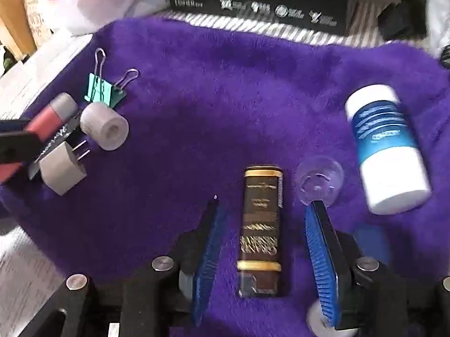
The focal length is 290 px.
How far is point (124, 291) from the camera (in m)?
0.06
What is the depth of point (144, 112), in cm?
22.5
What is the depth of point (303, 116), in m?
0.21
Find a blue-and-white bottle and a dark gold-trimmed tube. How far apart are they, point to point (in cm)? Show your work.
Blue-and-white bottle: pixel (386, 154), depth ≈ 14.6 cm
Dark gold-trimmed tube: pixel (261, 229), depth ≈ 15.2 cm
Gap in the image plane ≈ 7.8 cm
Depth gap = 15.2 − 14.6 = 0.6 cm
Distance = √(gap in the image plane² + depth gap²) = √(7.8² + 0.6²) = 7.8 cm
